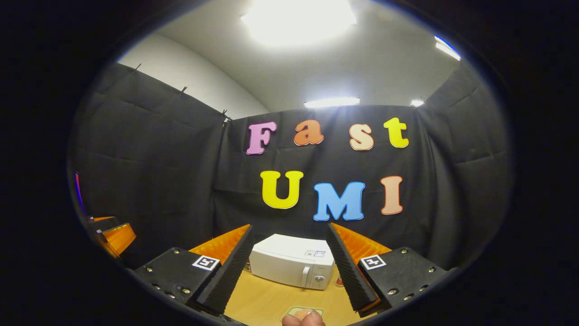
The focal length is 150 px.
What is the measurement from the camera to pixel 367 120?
1.00 meters

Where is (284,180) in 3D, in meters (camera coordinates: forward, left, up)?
(1.026, 0.047, -0.114)

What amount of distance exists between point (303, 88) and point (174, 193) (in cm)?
277.5

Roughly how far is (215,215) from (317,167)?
97.9cm

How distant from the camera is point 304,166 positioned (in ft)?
3.34

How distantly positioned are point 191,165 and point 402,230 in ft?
5.45

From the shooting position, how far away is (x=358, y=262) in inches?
2.83

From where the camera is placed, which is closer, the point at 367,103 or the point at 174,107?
the point at 174,107

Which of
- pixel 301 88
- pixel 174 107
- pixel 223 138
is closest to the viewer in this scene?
pixel 174 107

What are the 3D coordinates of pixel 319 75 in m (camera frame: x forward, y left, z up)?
(2.025, -0.497, 1.785)

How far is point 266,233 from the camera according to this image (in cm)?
94.3

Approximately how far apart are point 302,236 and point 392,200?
0.66 meters

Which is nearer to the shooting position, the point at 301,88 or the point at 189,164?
the point at 189,164

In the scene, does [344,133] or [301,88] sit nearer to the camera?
[344,133]

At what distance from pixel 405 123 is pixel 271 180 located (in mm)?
1239

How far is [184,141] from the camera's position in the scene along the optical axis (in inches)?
36.36

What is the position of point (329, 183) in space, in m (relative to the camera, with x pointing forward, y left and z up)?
(0.945, -0.256, -0.132)

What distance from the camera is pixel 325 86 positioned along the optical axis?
230.6 cm

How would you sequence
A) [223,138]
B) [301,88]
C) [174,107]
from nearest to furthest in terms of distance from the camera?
1. [174,107]
2. [223,138]
3. [301,88]

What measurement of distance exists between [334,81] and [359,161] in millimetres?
2097

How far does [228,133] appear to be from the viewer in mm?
1238

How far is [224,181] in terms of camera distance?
1.14 metres

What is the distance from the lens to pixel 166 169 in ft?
2.57
